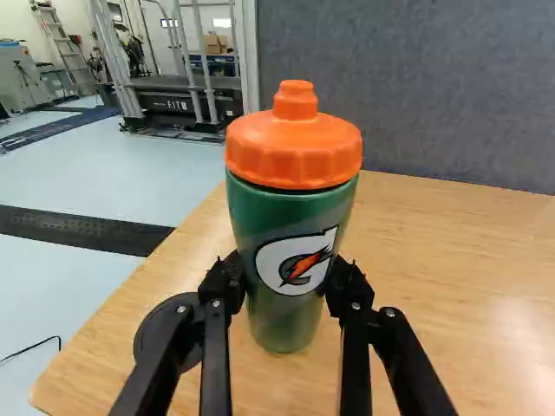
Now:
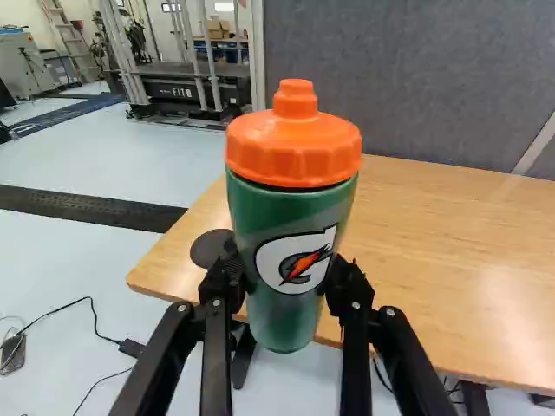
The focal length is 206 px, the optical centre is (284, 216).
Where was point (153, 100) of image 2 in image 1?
[147, 113]
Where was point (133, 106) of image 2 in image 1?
[126, 118]
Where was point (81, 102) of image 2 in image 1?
[76, 115]
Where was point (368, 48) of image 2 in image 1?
[386, 46]
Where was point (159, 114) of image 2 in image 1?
[154, 127]
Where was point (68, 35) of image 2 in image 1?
[65, 49]
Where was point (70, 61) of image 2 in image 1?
[67, 75]
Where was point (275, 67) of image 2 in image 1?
[270, 70]
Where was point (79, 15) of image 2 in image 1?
[78, 29]
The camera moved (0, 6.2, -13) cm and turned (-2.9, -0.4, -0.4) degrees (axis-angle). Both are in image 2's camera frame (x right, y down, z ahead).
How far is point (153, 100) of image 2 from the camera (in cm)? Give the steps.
Same point in image 1: (147, 113)
Lens distortion: small
With the camera's turn undone = (147, 113) rotated by (2.9, 0.4, 0.4) degrees = (146, 99)
Disparity in x = 146 − 153 = -7 px, too small to triangulate
Estimated depth ≈ 259.1 cm
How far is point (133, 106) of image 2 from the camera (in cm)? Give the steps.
Same point in image 1: (126, 118)
Lens distortion: small
With the camera's turn undone = (126, 118) rotated by (2.9, 0.4, 0.4) degrees = (125, 104)
Disparity in x = 125 − 133 = -8 px, too small to triangulate
Estimated depth ≈ 269.1 cm
